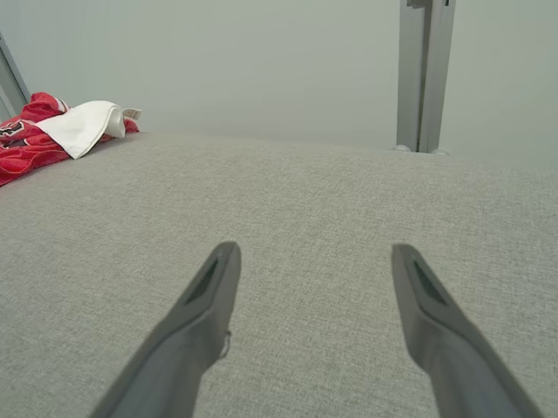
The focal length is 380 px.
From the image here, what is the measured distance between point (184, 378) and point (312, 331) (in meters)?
0.15

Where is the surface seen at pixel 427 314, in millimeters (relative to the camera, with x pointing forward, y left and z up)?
(79, -32, -23)

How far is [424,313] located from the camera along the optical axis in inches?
3.12

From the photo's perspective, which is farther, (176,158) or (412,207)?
(176,158)

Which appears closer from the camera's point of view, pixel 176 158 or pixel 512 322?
pixel 512 322

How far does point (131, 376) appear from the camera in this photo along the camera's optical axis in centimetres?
6.7

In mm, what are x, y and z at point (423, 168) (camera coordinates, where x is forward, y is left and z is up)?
(359, -139, 39)

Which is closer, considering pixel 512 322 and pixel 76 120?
pixel 512 322

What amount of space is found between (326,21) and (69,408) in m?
0.63

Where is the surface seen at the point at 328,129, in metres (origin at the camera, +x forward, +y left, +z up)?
(0.742, -0.098, 0.155)

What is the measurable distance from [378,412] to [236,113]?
719 millimetres

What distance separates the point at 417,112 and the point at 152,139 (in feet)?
1.44

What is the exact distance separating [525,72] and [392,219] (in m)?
0.45

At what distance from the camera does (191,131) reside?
88.6cm

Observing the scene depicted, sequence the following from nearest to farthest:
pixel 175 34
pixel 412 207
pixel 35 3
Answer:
pixel 412 207 → pixel 175 34 → pixel 35 3

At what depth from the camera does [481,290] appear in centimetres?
21.4

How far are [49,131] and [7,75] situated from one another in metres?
0.71

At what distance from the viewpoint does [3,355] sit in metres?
0.24

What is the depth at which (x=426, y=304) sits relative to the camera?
0.265ft

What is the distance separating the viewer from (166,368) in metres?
0.07

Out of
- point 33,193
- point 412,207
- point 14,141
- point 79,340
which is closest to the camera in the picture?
point 79,340

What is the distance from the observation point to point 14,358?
235 millimetres

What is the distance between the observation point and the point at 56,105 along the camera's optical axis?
53.5 cm
